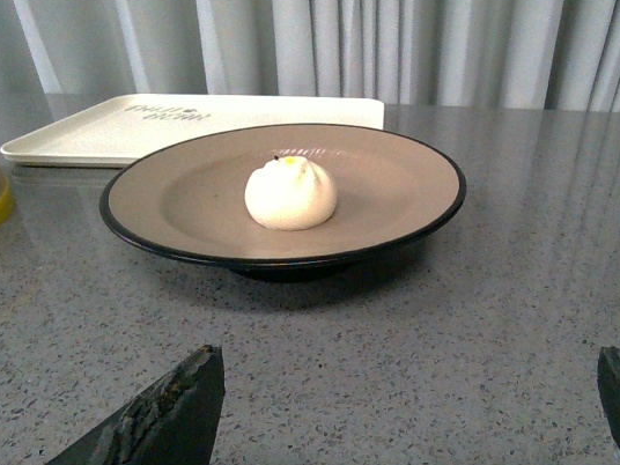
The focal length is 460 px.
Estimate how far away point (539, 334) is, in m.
0.240
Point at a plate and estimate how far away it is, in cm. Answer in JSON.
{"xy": [174, 204], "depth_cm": 30.3}
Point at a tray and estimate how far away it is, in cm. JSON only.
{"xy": [125, 128], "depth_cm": 55.7}
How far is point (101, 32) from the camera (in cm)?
71.2
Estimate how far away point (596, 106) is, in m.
0.678
